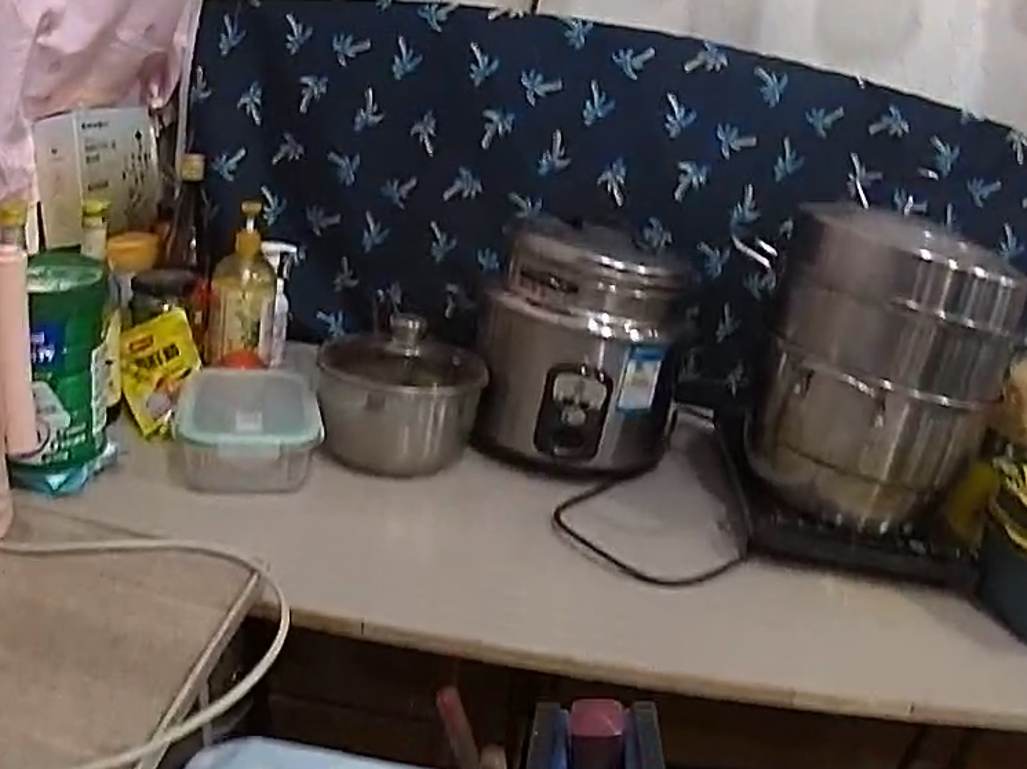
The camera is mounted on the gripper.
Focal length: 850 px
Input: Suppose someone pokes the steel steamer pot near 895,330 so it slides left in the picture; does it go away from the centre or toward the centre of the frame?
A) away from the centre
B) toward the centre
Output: B
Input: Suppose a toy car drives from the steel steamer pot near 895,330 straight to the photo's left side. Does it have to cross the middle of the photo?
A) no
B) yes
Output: B
